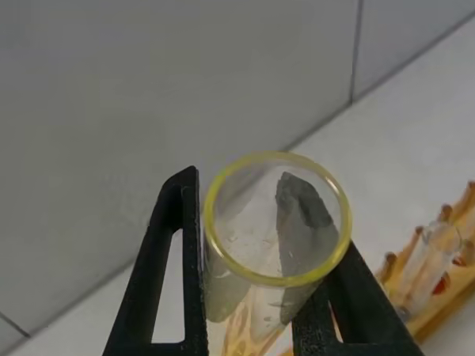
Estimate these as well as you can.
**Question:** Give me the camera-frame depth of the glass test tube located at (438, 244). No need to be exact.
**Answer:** 33 cm.

